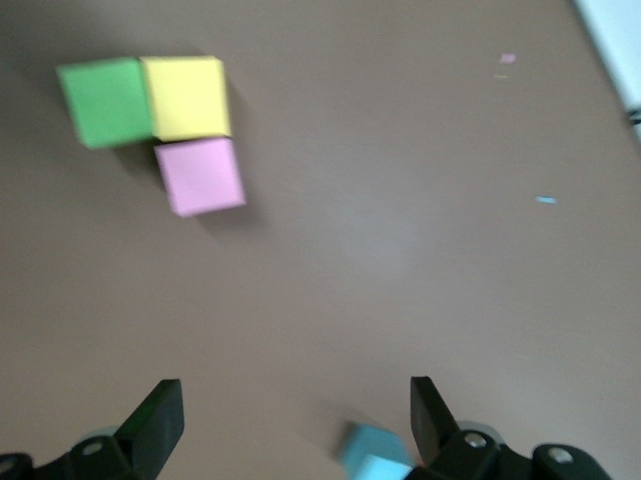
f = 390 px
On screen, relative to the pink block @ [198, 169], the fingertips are lower.
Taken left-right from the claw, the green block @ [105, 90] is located 6.5 in left.
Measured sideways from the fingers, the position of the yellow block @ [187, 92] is 4.0 in left.
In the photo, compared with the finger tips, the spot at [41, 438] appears lower.
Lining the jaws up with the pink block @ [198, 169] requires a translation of 3.8 in left and 4.0 in up.
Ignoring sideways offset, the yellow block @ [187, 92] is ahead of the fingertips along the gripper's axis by 7.3 in.
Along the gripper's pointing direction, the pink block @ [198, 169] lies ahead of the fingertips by 7.6 in.
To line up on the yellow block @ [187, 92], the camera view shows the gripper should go up.
